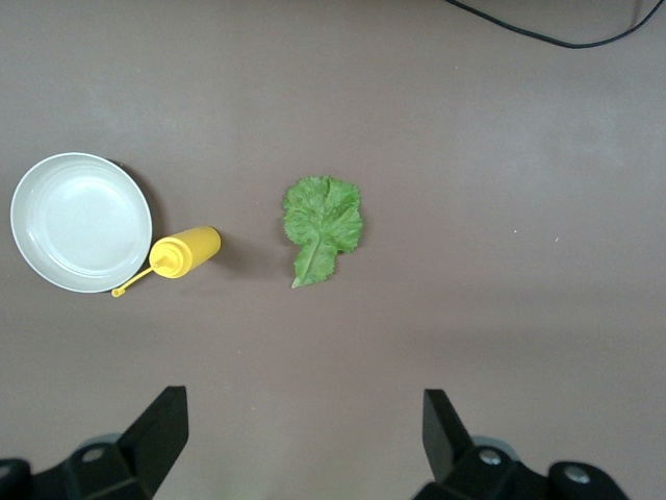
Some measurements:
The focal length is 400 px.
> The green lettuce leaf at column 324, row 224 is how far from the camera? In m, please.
I'd say 0.569 metres.
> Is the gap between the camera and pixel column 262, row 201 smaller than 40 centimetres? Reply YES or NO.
NO
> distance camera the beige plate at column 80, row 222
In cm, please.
I'd say 58.3 centimetres.
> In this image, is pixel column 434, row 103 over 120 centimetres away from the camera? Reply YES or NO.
NO
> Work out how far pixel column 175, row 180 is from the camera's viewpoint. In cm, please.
57.9 centimetres.
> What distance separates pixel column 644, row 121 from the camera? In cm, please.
Pixel column 644, row 121 sits about 56.9 centimetres away.
